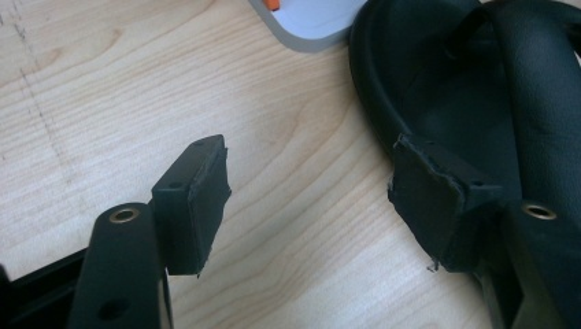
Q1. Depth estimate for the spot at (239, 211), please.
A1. 5.9 in

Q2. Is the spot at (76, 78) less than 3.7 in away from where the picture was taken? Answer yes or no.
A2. no

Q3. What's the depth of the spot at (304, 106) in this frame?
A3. 6.9 in

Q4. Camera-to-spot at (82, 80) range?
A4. 6.4 in

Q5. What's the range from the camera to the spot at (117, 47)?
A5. 6.8 in

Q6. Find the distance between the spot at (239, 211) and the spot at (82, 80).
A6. 4.5 in

